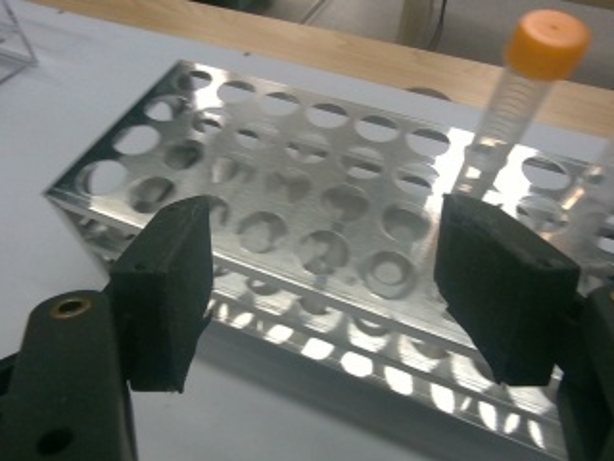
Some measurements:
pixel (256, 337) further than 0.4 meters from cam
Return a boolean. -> False
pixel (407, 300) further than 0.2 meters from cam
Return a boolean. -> False
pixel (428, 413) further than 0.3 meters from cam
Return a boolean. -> False
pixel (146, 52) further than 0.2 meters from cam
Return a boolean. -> True
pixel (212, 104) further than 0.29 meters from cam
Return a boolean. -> False
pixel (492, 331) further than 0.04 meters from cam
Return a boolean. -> True
